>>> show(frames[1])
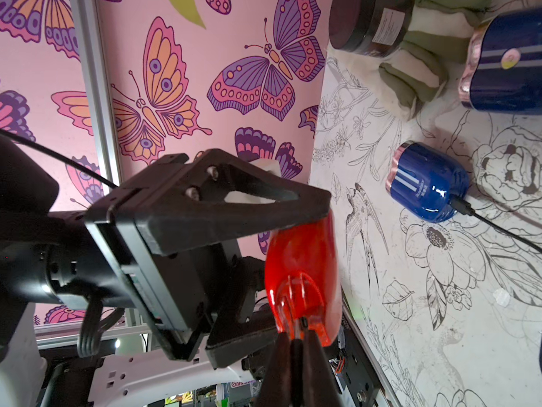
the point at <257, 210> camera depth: 0.111 m
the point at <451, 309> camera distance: 0.217 m
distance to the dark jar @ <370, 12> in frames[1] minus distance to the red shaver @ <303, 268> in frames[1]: 0.131 m
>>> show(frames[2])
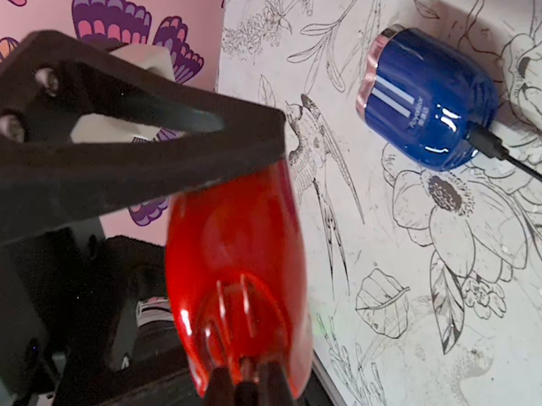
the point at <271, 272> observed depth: 0.107 m
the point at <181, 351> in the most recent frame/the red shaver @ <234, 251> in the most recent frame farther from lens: the point at <181, 351> in the most recent frame
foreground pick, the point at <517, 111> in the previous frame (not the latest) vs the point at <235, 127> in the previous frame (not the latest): the point at <517, 111> in the previous frame (not the latest)
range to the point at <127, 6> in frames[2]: 0.530 m
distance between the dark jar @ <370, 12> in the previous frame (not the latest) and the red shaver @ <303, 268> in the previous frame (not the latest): 0.247 m
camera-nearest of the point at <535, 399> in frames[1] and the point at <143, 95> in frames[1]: the point at <535, 399> in frames[1]
